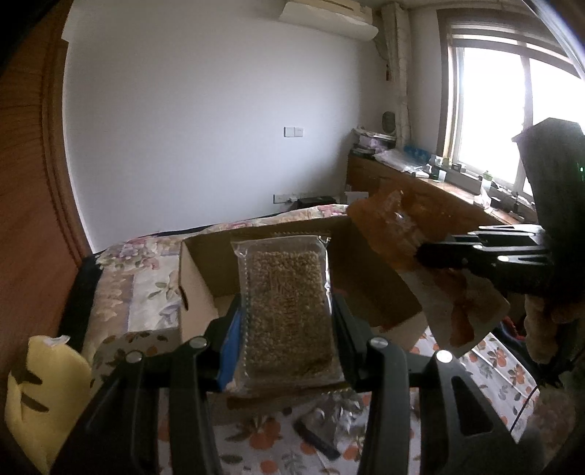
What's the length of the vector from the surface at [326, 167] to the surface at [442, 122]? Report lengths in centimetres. 119.5 centimetres
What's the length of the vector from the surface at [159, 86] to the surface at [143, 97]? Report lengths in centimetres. 15.1 centimetres
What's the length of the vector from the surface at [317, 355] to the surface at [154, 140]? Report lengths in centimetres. 184.1 centimetres
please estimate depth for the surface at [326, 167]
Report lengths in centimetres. 206.0 centimetres
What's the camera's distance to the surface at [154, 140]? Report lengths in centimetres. 135.9 centimetres
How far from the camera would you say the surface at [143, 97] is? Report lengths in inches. 44.8 inches
